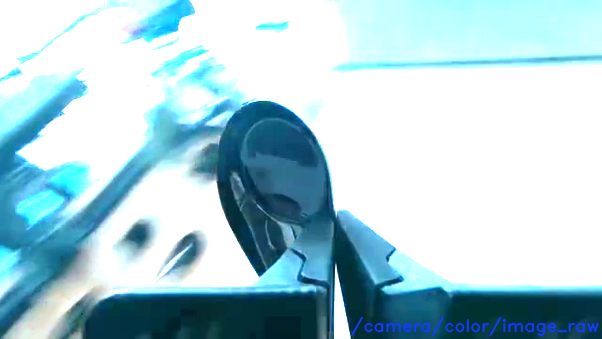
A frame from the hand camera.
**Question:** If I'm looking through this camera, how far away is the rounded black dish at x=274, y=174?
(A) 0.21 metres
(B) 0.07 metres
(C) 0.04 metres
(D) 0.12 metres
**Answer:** D

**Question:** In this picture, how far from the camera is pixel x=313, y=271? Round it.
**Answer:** 0.06 metres

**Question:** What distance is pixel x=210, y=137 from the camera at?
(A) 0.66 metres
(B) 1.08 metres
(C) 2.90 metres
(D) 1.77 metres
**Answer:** A

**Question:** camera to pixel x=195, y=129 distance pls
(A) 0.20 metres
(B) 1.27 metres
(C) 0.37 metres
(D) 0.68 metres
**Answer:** D

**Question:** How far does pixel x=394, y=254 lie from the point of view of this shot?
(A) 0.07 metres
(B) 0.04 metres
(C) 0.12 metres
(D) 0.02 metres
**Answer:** A

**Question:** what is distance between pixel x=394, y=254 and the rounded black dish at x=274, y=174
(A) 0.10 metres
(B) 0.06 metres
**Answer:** B

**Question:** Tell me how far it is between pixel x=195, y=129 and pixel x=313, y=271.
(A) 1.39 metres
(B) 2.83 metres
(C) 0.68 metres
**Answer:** C

